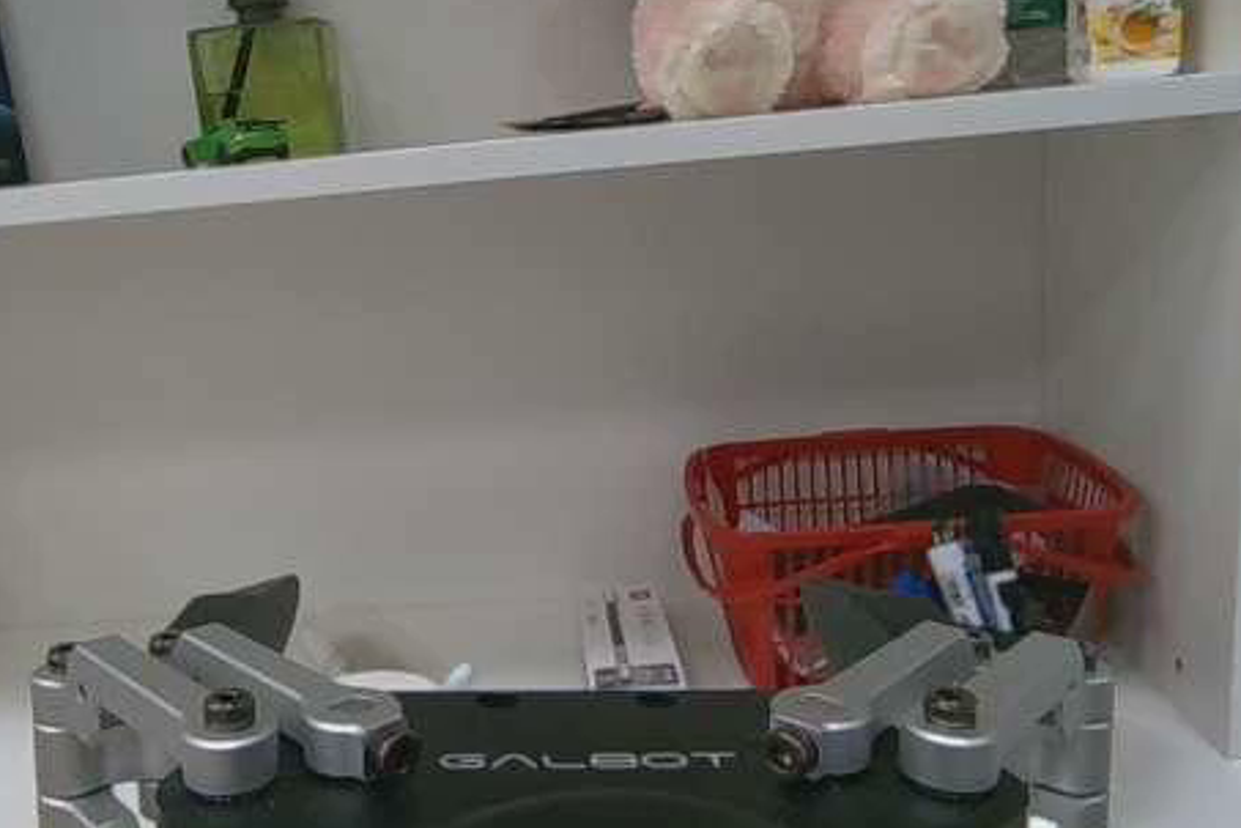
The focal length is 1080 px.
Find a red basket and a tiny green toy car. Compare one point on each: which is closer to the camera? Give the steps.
Red basket: at (836, 478), depth ~ 76.8 cm
Tiny green toy car: at (239, 141), depth ~ 56.0 cm
Compare the depths: 56.0 < 76.8
Closer: tiny green toy car
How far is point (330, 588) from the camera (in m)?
0.828
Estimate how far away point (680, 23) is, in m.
0.530
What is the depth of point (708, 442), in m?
0.779
